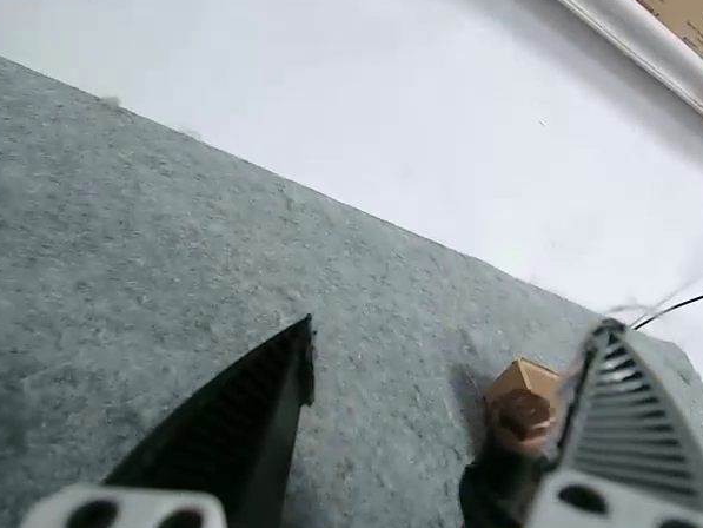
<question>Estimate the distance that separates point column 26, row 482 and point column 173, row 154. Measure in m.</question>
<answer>It comes to 0.284 meters.</answer>
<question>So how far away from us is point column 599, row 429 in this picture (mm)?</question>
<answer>It's about 94 millimeters away.</answer>
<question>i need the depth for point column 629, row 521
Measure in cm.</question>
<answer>Estimated at 7.0 centimeters.</answer>
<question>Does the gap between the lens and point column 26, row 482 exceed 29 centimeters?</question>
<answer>no</answer>
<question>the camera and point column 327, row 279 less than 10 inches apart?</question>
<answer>no</answer>
